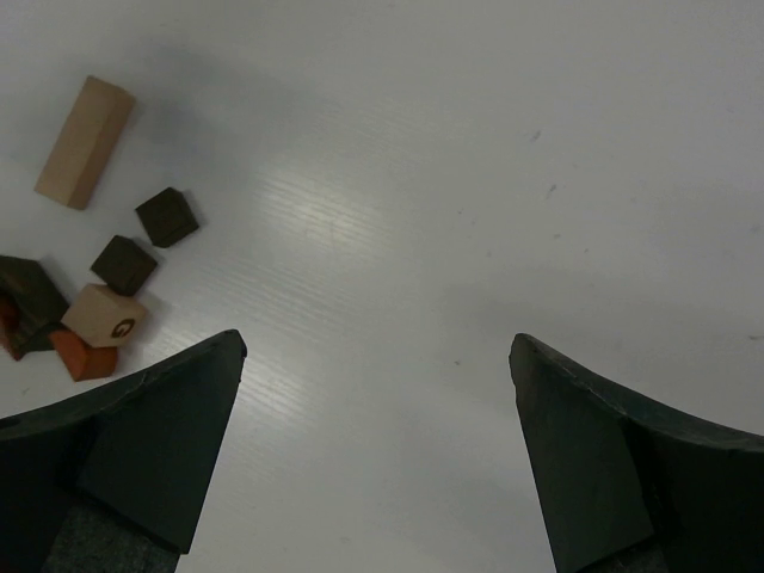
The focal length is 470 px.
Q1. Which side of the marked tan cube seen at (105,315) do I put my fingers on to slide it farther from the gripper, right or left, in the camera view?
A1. Right.

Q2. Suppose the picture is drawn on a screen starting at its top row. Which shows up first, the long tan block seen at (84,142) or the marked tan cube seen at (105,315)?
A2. The long tan block.

